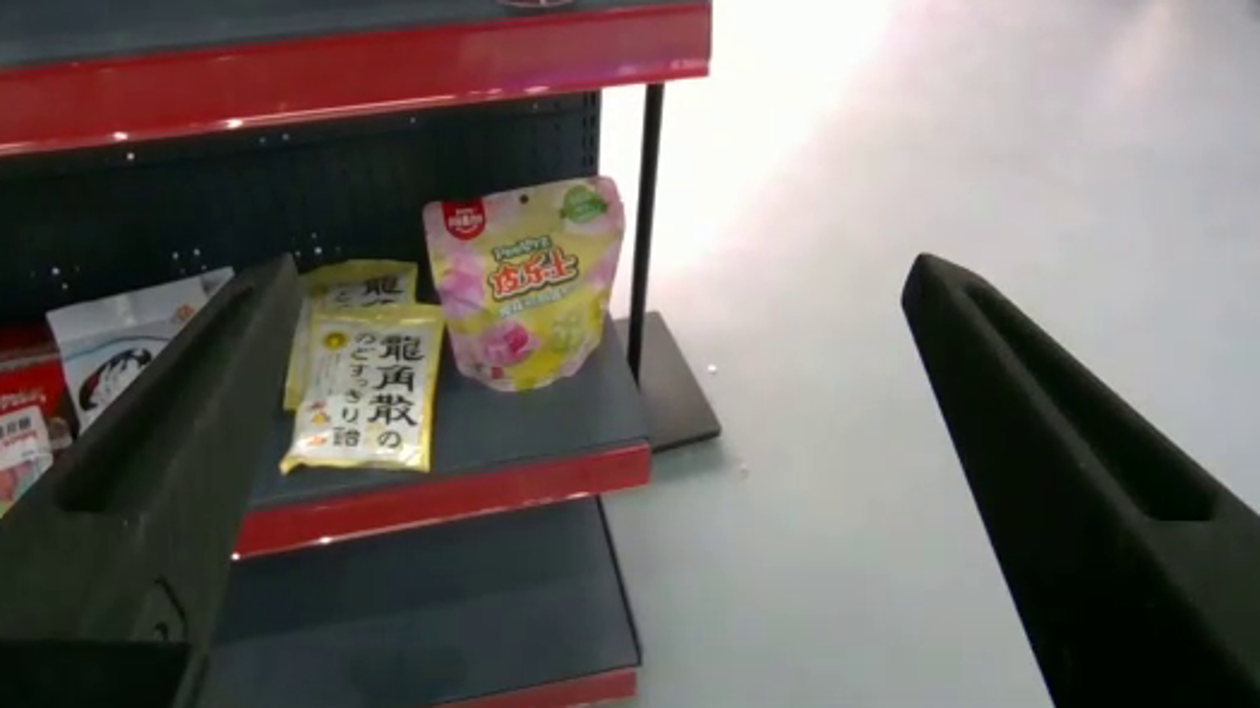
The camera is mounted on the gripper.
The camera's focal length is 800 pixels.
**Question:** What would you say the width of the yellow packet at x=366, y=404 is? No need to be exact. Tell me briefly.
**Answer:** 12 centimeters

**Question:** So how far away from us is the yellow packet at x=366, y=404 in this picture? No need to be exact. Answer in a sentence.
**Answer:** The depth is 73 centimeters.

